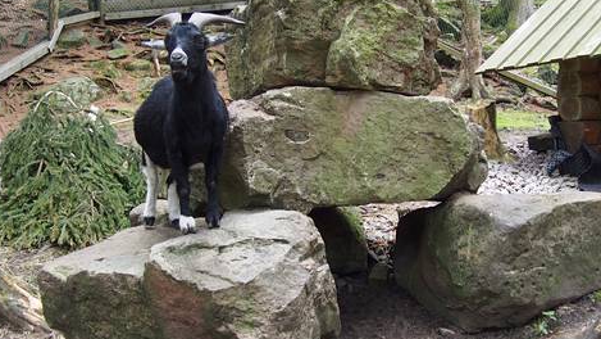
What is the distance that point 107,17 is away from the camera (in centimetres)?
1447

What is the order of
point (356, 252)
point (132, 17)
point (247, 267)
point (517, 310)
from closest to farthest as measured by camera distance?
point (247, 267), point (517, 310), point (356, 252), point (132, 17)

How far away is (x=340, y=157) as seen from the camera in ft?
15.8

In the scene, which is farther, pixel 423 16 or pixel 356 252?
pixel 356 252

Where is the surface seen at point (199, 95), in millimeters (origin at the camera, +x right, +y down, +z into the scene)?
(-592, -435, 4208)

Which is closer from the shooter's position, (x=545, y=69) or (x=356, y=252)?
(x=356, y=252)

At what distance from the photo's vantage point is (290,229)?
13.5ft

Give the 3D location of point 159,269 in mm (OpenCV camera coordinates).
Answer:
(-735, 525, 3724)

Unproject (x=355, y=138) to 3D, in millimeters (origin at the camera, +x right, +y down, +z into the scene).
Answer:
(390, -220, 4850)

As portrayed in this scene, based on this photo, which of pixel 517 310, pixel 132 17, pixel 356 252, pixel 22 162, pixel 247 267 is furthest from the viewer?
pixel 132 17

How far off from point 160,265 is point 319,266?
942mm

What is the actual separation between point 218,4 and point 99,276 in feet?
40.6

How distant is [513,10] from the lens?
15438mm

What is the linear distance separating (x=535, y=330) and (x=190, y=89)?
2851 millimetres

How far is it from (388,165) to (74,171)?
352 cm

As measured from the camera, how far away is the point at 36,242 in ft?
21.4

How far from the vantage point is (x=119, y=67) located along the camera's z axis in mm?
12714

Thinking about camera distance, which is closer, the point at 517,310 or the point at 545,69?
the point at 517,310

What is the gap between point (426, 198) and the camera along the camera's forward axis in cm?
506

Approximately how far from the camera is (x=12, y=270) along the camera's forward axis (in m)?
6.15

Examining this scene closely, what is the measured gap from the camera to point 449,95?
11.1 meters

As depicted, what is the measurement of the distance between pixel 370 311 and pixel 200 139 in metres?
2.13

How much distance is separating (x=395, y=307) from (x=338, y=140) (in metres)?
1.57
